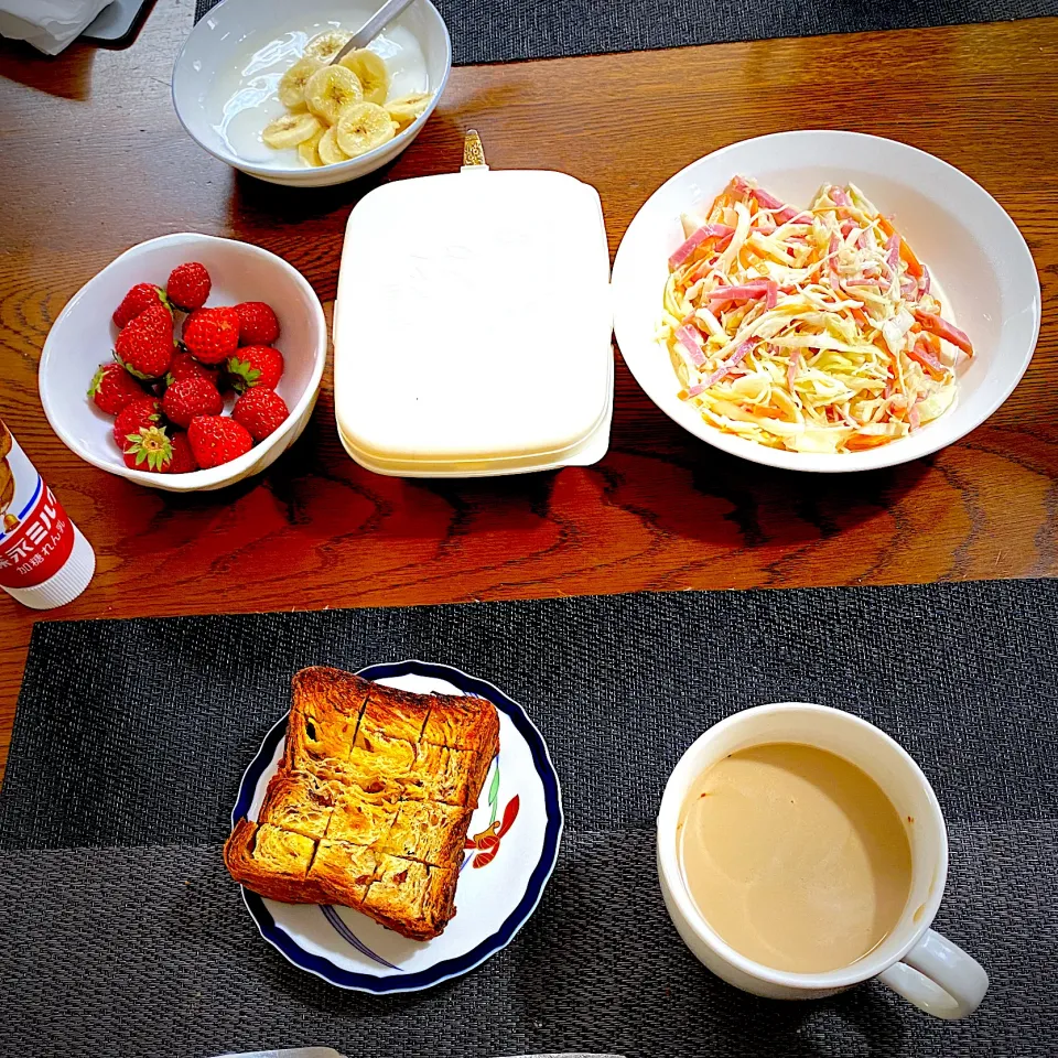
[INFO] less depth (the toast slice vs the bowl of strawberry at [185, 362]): toast slice
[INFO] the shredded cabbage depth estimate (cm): 73.2
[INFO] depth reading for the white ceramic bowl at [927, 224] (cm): 76.3
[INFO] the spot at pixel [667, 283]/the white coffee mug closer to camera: white coffee mug
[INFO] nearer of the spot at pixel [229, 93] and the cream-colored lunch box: cream-colored lunch box
